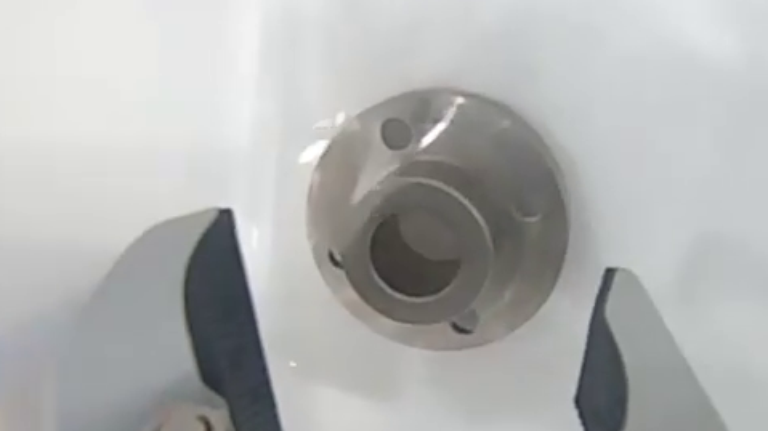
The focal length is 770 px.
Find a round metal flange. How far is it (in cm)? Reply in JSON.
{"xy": [435, 212], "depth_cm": 14.3}
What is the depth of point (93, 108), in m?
0.124
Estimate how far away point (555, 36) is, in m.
0.143
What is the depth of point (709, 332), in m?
0.157
